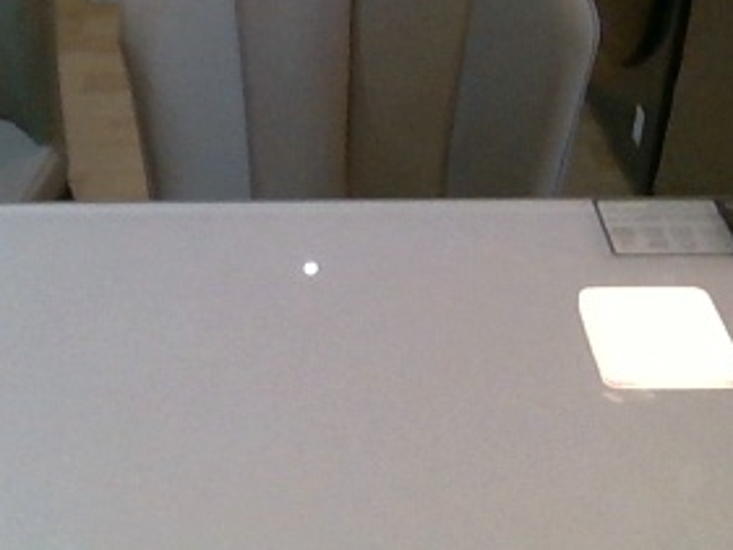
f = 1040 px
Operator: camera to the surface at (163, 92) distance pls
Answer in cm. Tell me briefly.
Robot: The depth is 99.6 centimeters.
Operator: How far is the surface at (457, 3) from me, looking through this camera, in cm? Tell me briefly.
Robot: I'd say 103.8 centimeters.
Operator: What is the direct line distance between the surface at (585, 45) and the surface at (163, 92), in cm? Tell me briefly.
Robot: I get 41.7 centimeters.
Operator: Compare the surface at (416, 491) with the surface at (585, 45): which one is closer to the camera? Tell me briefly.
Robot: The surface at (416, 491) is closer.
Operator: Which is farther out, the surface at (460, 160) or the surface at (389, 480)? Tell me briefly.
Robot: I think the surface at (460, 160).
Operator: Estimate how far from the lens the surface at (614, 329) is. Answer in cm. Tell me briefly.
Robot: It's about 69.4 centimeters away.
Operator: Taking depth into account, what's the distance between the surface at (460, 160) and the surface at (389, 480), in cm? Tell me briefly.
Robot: It comes to 58.5 centimeters.
